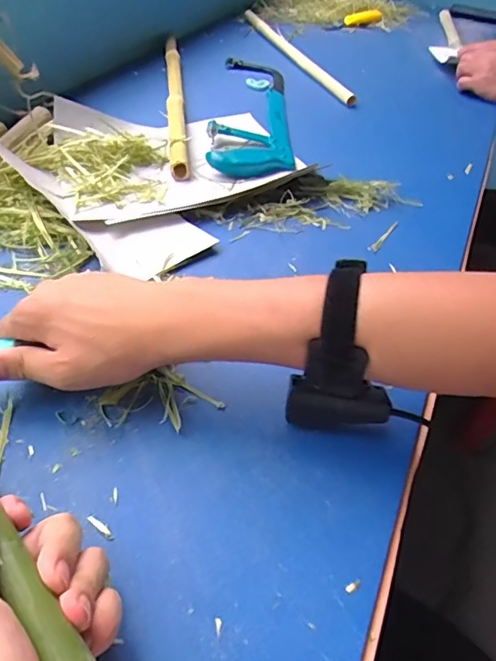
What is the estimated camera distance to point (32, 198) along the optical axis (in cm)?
53.3

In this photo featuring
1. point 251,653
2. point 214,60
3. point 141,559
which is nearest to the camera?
point 251,653

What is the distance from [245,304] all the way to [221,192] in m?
0.29

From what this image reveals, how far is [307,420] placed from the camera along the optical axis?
1.200 ft

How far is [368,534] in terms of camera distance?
32.5 cm

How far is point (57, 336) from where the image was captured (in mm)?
337

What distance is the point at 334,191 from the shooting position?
0.60 metres

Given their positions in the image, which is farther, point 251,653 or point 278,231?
point 278,231

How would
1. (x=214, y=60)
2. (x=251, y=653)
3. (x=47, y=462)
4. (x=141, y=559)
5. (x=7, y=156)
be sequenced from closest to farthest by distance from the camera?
(x=251, y=653), (x=141, y=559), (x=47, y=462), (x=7, y=156), (x=214, y=60)

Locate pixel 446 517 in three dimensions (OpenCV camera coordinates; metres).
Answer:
(0.448, 0.422, 1.176)

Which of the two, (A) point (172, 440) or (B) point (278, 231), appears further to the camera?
(B) point (278, 231)

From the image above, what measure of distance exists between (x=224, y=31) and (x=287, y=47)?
15.1cm

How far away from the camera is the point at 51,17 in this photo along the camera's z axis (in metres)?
0.71

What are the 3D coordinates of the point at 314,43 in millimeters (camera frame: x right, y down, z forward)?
(130, -560, 1015)

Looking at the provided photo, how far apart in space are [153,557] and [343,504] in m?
0.12

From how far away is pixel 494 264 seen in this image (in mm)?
1250

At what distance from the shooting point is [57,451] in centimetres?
34.8

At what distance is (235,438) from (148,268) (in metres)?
0.20

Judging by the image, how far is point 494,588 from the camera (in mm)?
1135

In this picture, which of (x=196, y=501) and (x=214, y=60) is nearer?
(x=196, y=501)

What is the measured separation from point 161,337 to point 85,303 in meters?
0.06

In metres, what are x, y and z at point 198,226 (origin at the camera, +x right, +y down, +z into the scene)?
(-0.051, -0.108, 0.542)

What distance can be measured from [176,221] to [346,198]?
0.20 meters
